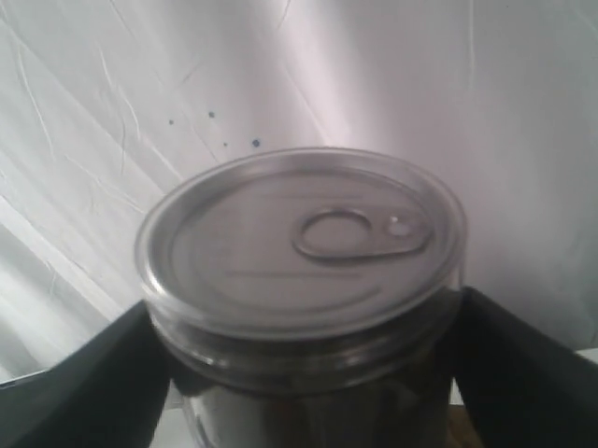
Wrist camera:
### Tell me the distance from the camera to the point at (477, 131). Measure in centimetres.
46.5

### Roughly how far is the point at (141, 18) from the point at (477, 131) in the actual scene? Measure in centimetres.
37.0

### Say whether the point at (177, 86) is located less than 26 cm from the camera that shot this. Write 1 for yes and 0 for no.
0

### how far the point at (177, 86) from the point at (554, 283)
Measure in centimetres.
49.3

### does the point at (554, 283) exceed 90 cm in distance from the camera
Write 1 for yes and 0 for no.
0

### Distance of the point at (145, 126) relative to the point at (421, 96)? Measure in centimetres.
34.3

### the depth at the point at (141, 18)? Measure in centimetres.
49.5

